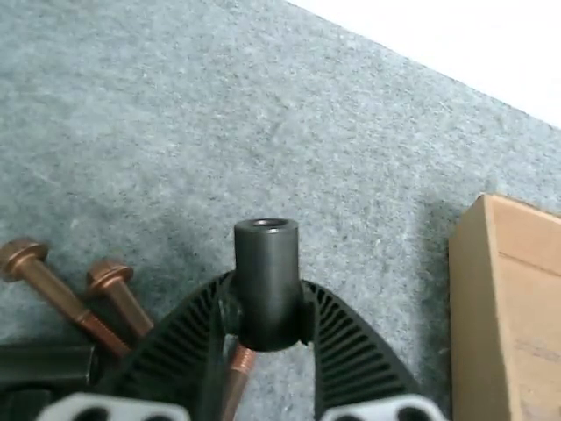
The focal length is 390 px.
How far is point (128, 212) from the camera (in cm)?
20.1
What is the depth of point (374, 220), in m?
0.242
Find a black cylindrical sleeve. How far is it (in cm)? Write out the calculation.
Pixel: (265, 264)
Endpoints: (234, 287), (301, 282)
Size in the image = sqrt((301 - 234)**2 + (287 - 282)**2) = 67 px
Actual size ~ 2.0 cm
Distance = focal length * actual size / size in the image = 390 * 2.0 / 67 = 11.6 cm
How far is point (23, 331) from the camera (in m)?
0.156
